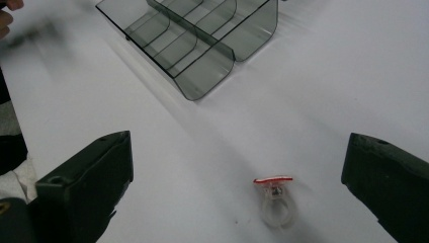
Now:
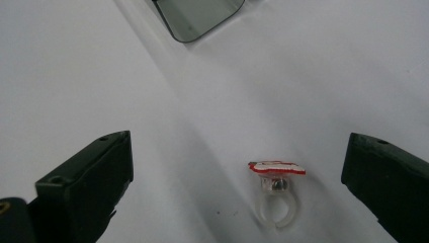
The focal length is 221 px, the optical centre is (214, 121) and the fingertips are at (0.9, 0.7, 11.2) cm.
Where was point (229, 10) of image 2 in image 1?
[222, 73]
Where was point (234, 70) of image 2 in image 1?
[233, 114]
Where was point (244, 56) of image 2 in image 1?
[239, 103]
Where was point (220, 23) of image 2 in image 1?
[218, 83]
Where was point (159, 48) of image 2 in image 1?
[176, 106]
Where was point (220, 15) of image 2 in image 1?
[217, 78]
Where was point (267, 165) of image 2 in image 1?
[266, 178]
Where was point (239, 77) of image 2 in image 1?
[237, 119]
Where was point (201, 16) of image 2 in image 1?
[203, 80]
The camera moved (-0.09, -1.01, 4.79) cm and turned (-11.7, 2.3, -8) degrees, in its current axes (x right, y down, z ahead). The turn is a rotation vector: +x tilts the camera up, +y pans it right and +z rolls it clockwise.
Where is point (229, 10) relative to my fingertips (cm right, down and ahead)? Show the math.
Match in image 1: (222, 73)
Lens distortion: small, but the shift is too small to rely on once the turn is undone
Depth ≈ 15.8 cm
Right of the camera = (x − centre x) × depth ÷ focal length = (229 − 214) × 15.8 ÷ 221 = 1.1 cm
Down from the camera = (y − centre y) × depth ÷ focal length = (10 − 121) × 15.8 ÷ 221 = -7.9 cm
Offset = (right, down, depth) − fingertips = (1.1, -7.9, 15.8) − (0.9, 0.7, 11.2) = (0.2, -8.6, 4.6) cm
Is that point where the fingertips would close? no
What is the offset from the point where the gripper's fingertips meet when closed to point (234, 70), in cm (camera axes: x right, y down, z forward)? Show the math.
Match in image 1: (233, 114)
Lens distortion: small
With the camera's turn undone = (233, 114) rotated by (11.7, -2.3, 8) degrees = (228, 70)
Shift in x = 228 − 234 = -6 px, too small to triangulate
Depth ≈ 14.6 cm
Right of the camera = (x − centre x) × depth ÷ focal length = (234 − 214) × 14.6 ÷ 221 = 1.3 cm
Down from the camera = (y − centre y) × depth ÷ focal length = (70 − 121) × 14.6 ÷ 221 = -3.4 cm
Offset = (right, down, depth) − fingertips = (1.3, -3.4, 14.6) − (0.9, 0.7, 11.2) = (0.4, -4.1, 3.4) cm
Is that point where the fingertips would close? no
